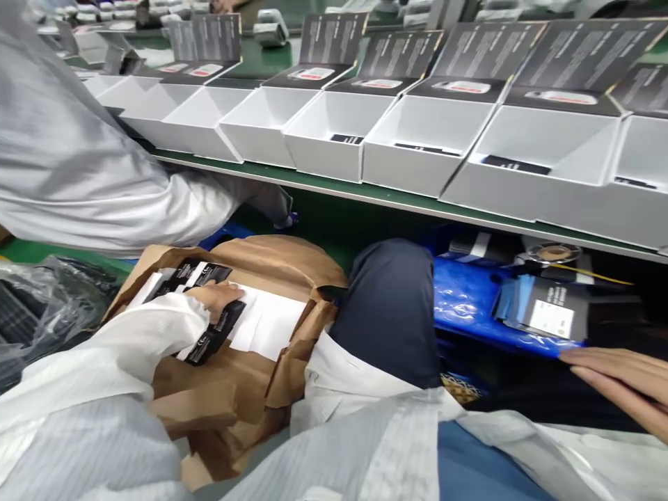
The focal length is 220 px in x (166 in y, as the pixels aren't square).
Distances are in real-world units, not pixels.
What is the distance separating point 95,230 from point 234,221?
606 millimetres

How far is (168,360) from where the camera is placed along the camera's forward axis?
0.454 metres

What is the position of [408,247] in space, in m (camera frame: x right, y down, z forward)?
(0.119, -0.007, 0.359)

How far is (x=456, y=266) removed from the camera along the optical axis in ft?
1.550

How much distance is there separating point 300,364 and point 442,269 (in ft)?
1.248

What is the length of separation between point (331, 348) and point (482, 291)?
1.058 feet

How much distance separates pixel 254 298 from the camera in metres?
0.536

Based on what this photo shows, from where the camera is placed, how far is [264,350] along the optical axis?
1.573ft

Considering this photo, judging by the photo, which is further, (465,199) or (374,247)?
(374,247)

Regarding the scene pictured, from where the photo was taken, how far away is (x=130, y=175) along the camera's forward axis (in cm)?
36.6

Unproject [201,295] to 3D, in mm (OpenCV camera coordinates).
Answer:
(-233, 105, 367)

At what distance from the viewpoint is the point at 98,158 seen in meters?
0.316

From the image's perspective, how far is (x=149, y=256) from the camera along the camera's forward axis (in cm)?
40.9

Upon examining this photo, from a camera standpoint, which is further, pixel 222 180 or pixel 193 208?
pixel 222 180

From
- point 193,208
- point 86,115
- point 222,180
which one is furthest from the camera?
point 222,180

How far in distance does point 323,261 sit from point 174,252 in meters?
0.357

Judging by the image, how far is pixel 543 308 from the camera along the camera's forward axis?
1.198 feet

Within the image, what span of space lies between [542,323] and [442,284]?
0.154 meters

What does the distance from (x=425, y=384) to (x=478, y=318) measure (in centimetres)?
18.9

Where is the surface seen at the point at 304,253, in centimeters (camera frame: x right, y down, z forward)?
(-7.3, 0.9, 52.5)

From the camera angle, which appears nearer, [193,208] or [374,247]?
[374,247]

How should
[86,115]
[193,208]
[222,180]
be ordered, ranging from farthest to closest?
[222,180] → [193,208] → [86,115]

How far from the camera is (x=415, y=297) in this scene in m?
0.331
